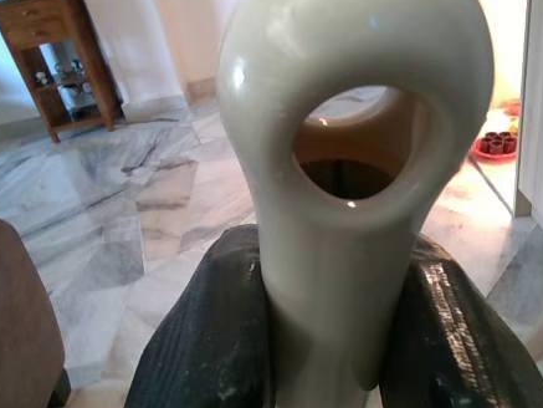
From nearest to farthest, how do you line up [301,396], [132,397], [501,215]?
[132,397] → [301,396] → [501,215]

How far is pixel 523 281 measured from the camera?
1.13m

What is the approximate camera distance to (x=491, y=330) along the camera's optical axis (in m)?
0.06

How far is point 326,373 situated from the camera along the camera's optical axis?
0.08 meters

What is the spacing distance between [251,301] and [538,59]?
1.20 metres

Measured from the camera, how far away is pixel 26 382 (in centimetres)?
93.2

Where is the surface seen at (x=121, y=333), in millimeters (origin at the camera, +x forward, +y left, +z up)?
(1276, 376, -325)

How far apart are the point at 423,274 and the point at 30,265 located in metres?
1.04

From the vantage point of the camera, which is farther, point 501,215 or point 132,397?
point 501,215

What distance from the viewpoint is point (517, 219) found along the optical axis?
131.0 centimetres

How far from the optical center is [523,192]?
1255 mm

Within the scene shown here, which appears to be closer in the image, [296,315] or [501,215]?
[296,315]

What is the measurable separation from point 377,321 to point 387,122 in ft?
0.09

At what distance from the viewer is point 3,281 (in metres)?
0.90

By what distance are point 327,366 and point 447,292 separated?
22 mm

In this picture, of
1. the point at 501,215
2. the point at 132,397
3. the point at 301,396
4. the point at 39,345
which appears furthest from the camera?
the point at 501,215

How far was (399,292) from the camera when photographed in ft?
0.23

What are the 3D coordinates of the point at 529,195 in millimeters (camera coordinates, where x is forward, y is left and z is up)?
(1223, -632, 20)

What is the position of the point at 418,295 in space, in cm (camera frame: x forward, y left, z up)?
(7.0, -2.0, -1.3)

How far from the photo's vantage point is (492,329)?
0.06 metres

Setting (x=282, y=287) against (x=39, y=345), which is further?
(x=39, y=345)
